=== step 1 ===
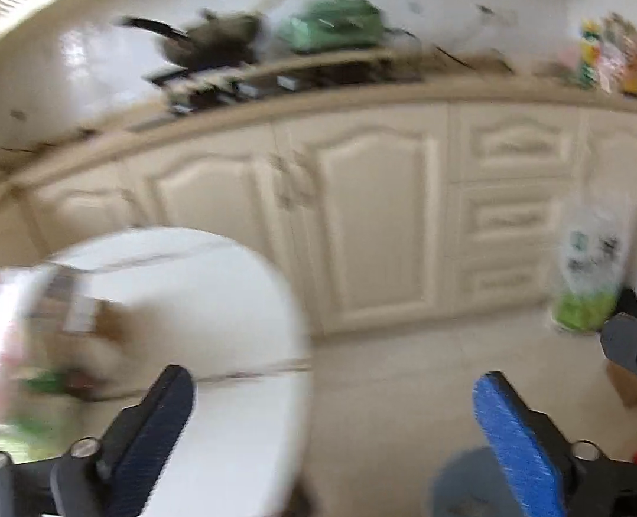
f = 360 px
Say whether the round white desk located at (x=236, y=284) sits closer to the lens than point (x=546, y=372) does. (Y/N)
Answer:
Y
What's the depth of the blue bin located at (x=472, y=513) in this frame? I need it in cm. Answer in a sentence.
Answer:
The blue bin located at (x=472, y=513) appears at a camera distance of 63 centimetres.
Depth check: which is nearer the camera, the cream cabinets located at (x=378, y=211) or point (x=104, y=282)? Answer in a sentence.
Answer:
Checking the cream cabinets located at (x=378, y=211) against point (x=104, y=282), the one with less depth is point (x=104, y=282).
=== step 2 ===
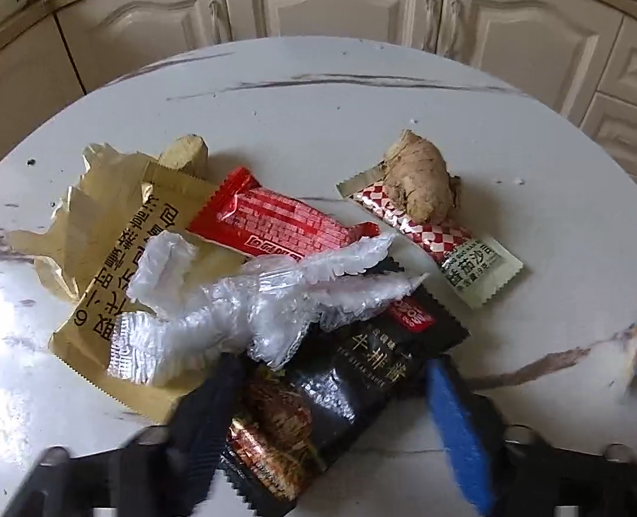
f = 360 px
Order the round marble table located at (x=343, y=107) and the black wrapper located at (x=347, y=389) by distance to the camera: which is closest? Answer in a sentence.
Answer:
The round marble table located at (x=343, y=107) and the black wrapper located at (x=347, y=389) differ in depth, and the closer of them is the black wrapper.
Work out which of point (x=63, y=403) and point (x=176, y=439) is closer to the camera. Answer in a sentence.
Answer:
Between point (x=63, y=403) and point (x=176, y=439), the one that comes first in depth is point (x=176, y=439).
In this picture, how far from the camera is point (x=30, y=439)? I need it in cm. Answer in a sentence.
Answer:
From the viewpoint of this photo, point (x=30, y=439) is 12 centimetres away.
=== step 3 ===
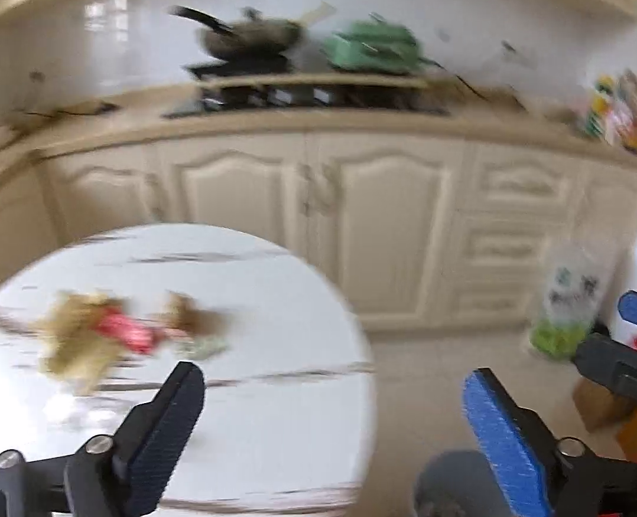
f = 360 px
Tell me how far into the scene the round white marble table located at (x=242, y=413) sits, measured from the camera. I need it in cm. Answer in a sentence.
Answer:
Relative to the camera, the round white marble table located at (x=242, y=413) sits at a depth of 28 centimetres.
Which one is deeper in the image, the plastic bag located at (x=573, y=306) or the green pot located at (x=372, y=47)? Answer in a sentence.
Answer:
Between the green pot located at (x=372, y=47) and the plastic bag located at (x=573, y=306), the greater distance from the camera belongs to the plastic bag.
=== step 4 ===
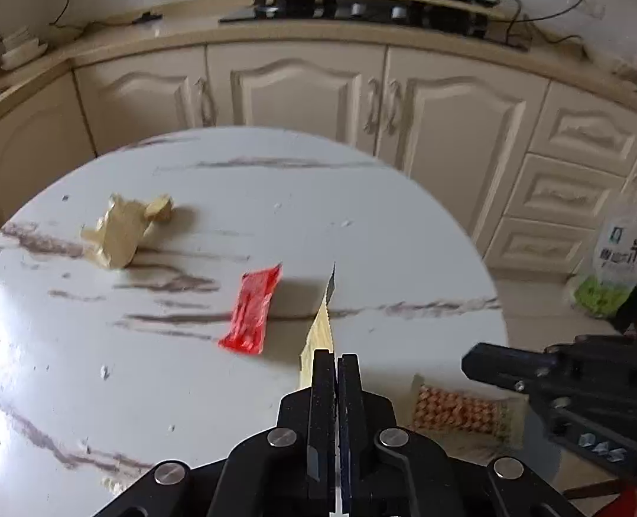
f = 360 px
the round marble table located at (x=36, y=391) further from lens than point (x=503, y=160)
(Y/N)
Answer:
N
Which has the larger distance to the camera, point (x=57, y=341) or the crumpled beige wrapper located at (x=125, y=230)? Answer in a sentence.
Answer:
Depth comparison of point (x=57, y=341) and the crumpled beige wrapper located at (x=125, y=230): the farther is the crumpled beige wrapper located at (x=125, y=230).
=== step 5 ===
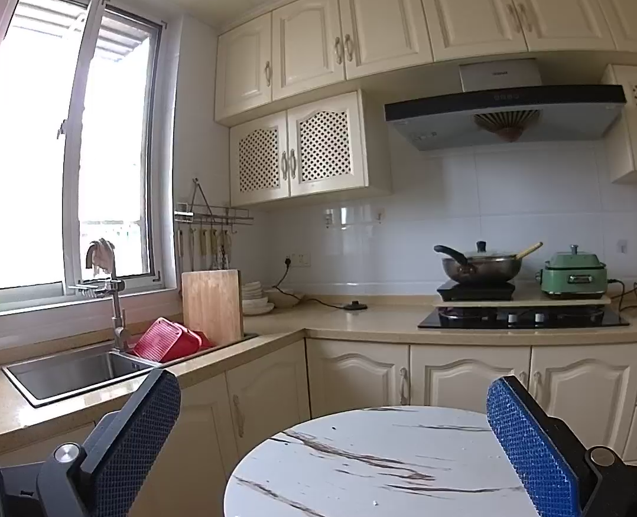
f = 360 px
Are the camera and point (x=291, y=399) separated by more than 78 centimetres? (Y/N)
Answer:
Y
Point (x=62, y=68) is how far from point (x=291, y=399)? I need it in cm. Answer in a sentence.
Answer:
Measured in 3D, the distance from point (x=291, y=399) to point (x=62, y=68) is 171 centimetres.
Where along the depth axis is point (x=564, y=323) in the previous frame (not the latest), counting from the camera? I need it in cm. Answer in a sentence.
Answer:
Point (x=564, y=323) in the previous frame (not the latest) lies at roughly 110 centimetres from the camera.
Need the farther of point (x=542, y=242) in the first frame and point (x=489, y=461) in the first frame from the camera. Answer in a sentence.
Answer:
Between point (x=489, y=461) in the first frame and point (x=542, y=242) in the first frame, the one that lies farther from the camera is point (x=542, y=242) in the first frame.
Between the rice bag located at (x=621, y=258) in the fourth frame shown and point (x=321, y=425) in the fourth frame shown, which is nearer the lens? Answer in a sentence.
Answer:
Of the rice bag located at (x=621, y=258) in the fourth frame shown and point (x=321, y=425) in the fourth frame shown, the one nearer the lens is point (x=321, y=425) in the fourth frame shown.
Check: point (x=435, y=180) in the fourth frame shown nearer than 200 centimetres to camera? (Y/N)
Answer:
Y
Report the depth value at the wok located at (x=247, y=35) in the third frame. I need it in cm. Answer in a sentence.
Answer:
The z-distance from the camera to the wok located at (x=247, y=35) in the third frame is 82 centimetres.
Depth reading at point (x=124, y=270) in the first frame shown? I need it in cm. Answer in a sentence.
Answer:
In camera coordinates, point (x=124, y=270) in the first frame shown has a depth of 42 centimetres.
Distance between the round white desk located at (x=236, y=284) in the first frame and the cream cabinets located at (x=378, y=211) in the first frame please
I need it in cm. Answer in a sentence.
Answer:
In the real scene, the round white desk located at (x=236, y=284) in the first frame and the cream cabinets located at (x=378, y=211) in the first frame are separated by 64 centimetres, point to point.
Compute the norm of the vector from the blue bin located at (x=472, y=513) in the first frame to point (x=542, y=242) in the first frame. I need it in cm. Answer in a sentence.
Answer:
The vector from the blue bin located at (x=472, y=513) in the first frame to point (x=542, y=242) in the first frame has a length of 81 centimetres.
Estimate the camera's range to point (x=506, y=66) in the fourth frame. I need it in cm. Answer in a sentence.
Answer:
From the lens, point (x=506, y=66) in the fourth frame is about 69 centimetres away.
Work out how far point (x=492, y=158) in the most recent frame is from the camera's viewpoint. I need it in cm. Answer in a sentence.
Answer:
Point (x=492, y=158) in the most recent frame appears at a camera distance of 155 centimetres.
